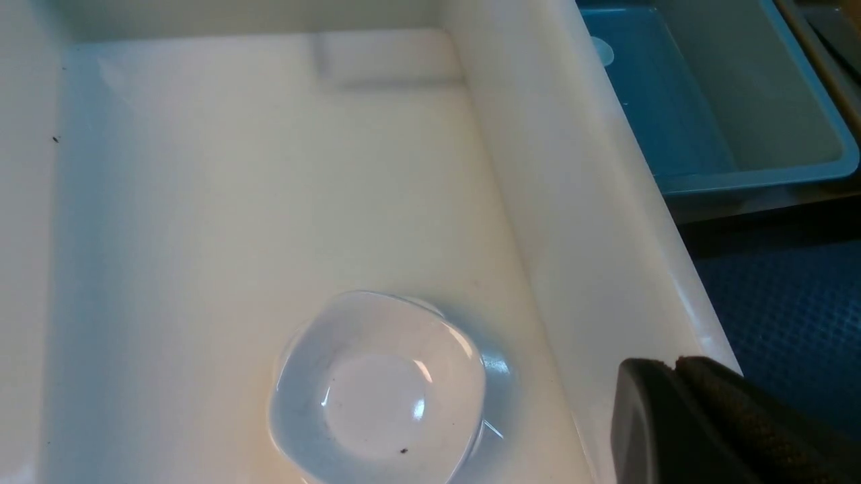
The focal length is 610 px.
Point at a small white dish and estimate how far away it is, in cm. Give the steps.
Position in the image: (378, 397)
Opposite edges: (278, 380), (482, 403)
Apparent size = √((482 − 278)² + (403 − 380)²) = 205 px
Actual size ≈ 13.4 cm
Depth = focal length × actual size / apparent size = 610 × 13.4 / 205 = 39.9 cm
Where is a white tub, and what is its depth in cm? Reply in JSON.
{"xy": [291, 162], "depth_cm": 48.3}
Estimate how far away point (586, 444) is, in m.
0.41
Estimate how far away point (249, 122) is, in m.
0.49
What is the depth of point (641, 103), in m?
0.59
